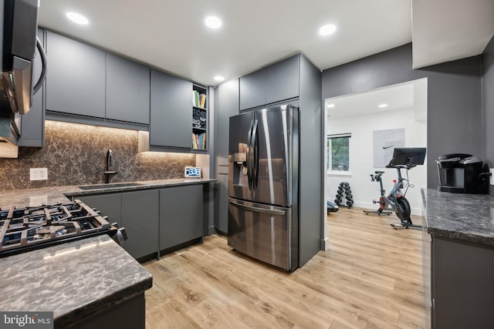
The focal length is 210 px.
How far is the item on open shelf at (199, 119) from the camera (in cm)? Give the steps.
Edges: (199, 109), (199, 128)
True size ≈ 31.7 cm
Size in pixels = 128 - 109 = 19 px
Distance = focal length × true size / size in pixels = 210 × 31.7 / 19 = 350.4 cm
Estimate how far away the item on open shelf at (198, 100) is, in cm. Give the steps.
Edges: (196, 90), (196, 107)
True size ≈ 27.4 cm
Size in pixels = 107 - 90 = 17 px
Distance = focal length × true size / size in pixels = 210 × 27.4 / 17 = 338.5 cm
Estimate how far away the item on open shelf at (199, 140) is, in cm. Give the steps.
Edges: (201, 133), (201, 150)
True size ≈ 27.0 cm
Size in pixels = 150 - 133 = 17 px
Distance = focal length × true size / size in pixels = 210 × 27.0 / 17 = 333.5 cm
